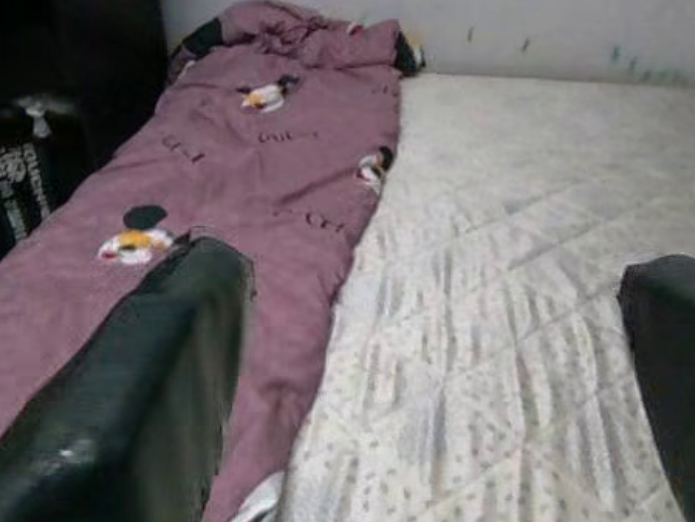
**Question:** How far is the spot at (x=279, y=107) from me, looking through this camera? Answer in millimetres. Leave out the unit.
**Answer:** 1078

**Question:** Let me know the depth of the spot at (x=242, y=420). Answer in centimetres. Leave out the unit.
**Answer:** 51.7

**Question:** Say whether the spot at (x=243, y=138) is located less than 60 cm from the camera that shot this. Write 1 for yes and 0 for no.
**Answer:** 0

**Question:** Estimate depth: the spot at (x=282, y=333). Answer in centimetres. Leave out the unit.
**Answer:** 61.8

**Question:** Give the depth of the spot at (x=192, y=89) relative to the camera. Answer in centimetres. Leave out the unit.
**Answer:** 114.8

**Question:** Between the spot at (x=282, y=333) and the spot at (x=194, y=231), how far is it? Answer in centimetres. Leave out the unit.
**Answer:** 21.9

